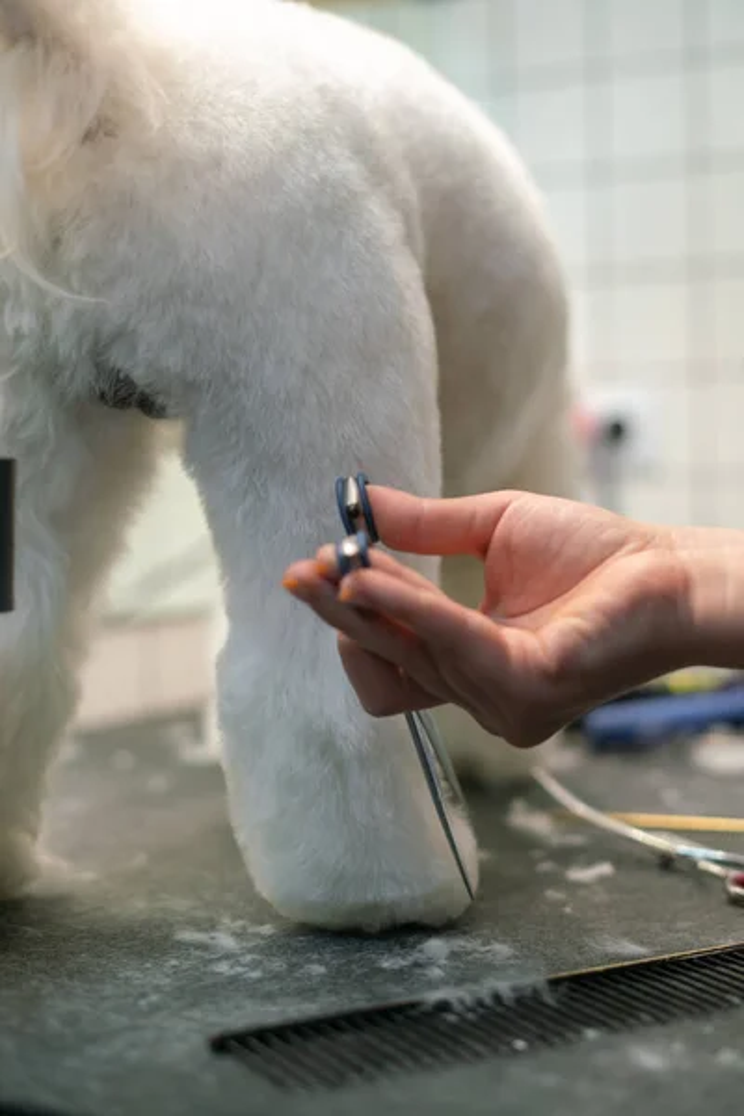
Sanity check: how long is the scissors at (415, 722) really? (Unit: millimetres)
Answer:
185
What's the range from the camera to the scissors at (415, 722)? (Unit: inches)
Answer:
35.5
